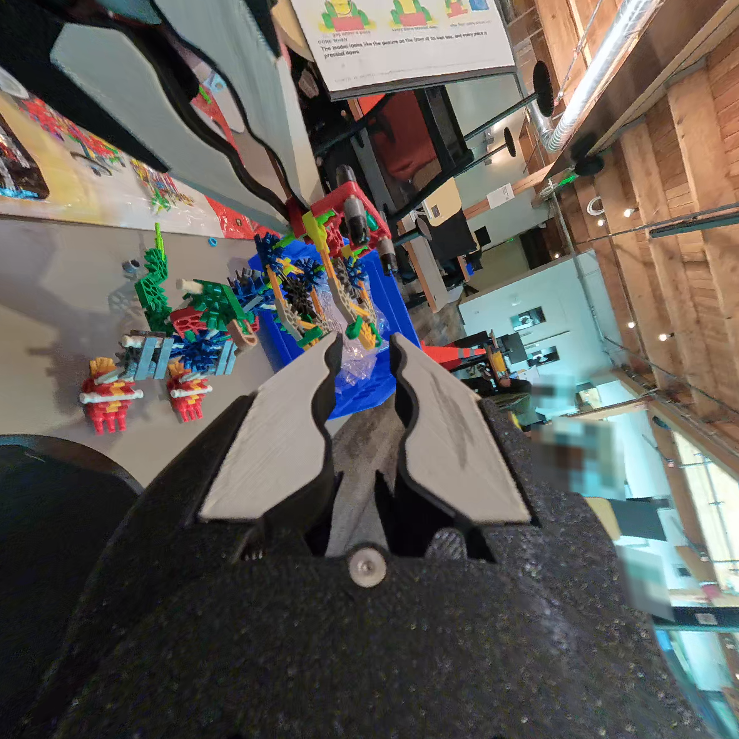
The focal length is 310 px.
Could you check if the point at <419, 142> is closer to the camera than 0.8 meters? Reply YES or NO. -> NO
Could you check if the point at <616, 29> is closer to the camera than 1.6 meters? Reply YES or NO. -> NO
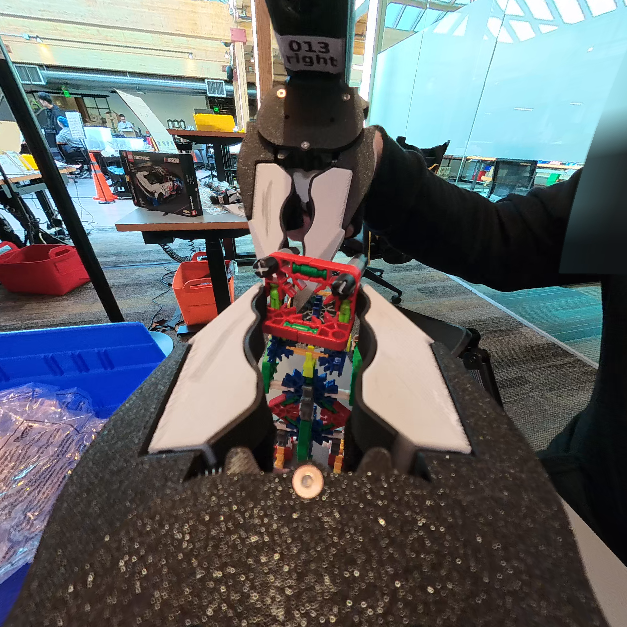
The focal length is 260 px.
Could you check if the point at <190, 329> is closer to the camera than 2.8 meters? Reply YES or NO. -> YES
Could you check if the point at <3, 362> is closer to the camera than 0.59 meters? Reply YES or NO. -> YES
